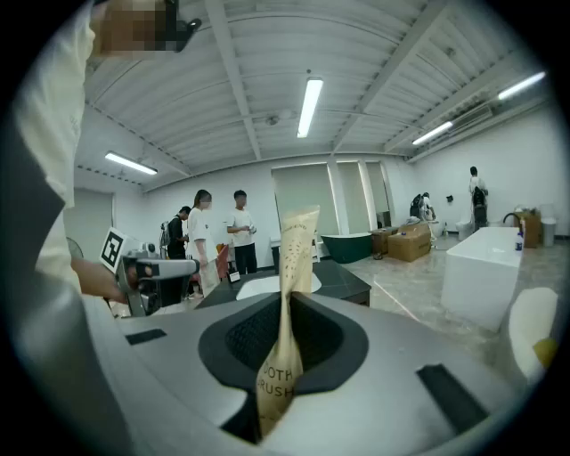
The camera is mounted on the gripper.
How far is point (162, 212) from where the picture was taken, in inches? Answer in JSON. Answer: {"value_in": 130.7}
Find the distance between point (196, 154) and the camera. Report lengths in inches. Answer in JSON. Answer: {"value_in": 104.6}
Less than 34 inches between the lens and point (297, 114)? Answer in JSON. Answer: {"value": false}
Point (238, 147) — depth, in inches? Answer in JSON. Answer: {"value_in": 111.6}
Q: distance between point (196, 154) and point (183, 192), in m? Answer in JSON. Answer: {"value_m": 1.356}
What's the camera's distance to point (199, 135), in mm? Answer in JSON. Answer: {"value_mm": 2062}
